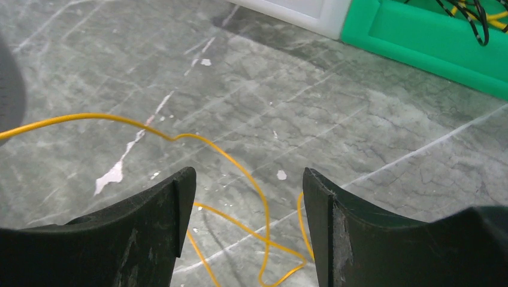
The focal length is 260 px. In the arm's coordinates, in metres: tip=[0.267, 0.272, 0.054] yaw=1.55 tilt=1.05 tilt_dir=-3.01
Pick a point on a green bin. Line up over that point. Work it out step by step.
Green bin: pixel (419, 42)
Spot straight below the gripper: (266, 177)
Gap right in the picture ~ 0.096 m
Gap up in the picture ~ 0.072 m
Picture right, in the arm's axes = (cos(yaw), sin(yaw)) = (cos(1.55), sin(1.55)) = (0.021, 1.000)
Picture up, in the arm's axes = (-sin(yaw), cos(yaw)) = (-1.000, 0.021)
Move = gap right * picture right + gap up * picture up = 0.096 * (0.021, 1.000) + 0.072 * (-1.000, 0.021) = (-0.070, 0.098) m
Goal = tip + move = (0.267, 0.272) + (-0.070, 0.098) = (0.197, 0.370) m
Length of the move = sqrt((-0.070)**2 + 0.098**2) = 0.120 m
Lined up before moving (within 0.02 m)? 0.120 >= 0.02, so no
